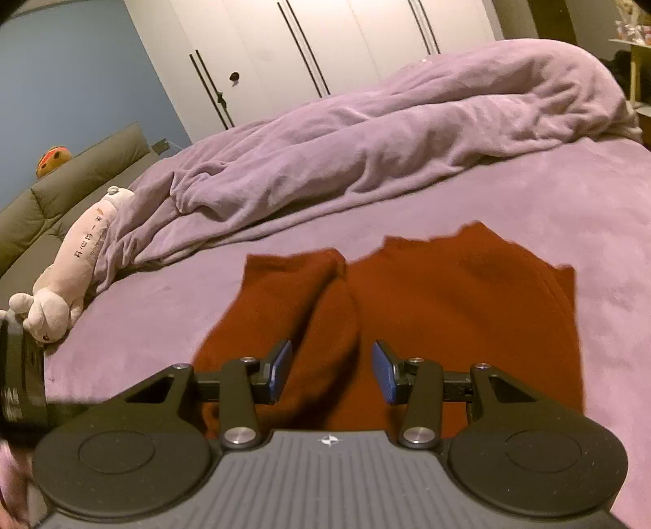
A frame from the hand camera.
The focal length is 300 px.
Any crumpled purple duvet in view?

Yes.

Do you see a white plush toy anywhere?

Yes.

